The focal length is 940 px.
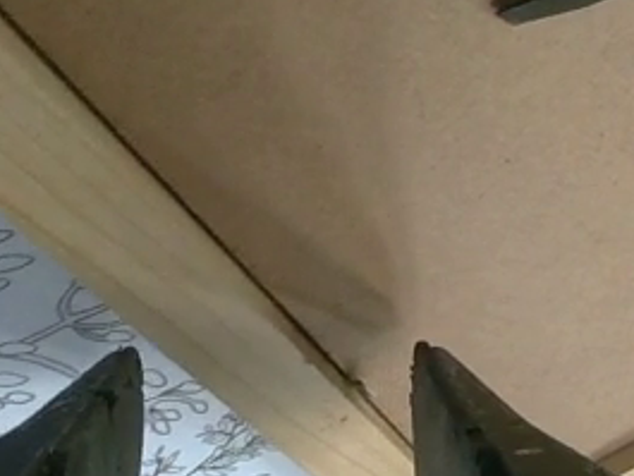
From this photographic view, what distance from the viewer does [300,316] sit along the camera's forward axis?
14.9 cm

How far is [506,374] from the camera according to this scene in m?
0.174

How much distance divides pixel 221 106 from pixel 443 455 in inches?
2.05

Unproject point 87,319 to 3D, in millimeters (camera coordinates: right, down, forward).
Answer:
(-36, 13, 146)

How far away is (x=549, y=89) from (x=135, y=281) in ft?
0.210

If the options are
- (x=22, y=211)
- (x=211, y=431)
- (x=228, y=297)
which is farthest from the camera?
(x=211, y=431)

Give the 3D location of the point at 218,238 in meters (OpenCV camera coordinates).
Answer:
(-0.014, 0.000, 0.135)

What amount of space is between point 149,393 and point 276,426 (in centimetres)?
2.3

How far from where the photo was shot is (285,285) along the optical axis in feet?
0.472

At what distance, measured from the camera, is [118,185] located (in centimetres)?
11.9

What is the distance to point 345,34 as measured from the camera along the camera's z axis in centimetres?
11.8

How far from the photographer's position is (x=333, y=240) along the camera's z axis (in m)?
0.140

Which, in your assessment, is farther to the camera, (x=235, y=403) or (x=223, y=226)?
(x=235, y=403)

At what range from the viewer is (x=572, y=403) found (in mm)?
186

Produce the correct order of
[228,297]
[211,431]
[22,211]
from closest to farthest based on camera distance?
[22,211] → [228,297] → [211,431]

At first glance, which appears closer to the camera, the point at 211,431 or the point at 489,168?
the point at 489,168

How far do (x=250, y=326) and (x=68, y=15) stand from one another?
56mm

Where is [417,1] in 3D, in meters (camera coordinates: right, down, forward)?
(0.012, -0.030, 0.118)

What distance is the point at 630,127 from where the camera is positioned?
142 millimetres

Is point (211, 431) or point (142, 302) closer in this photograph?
point (142, 302)

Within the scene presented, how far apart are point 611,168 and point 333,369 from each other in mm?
56

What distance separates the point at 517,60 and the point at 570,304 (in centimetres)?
5.4

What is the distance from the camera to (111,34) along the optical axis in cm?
10.9
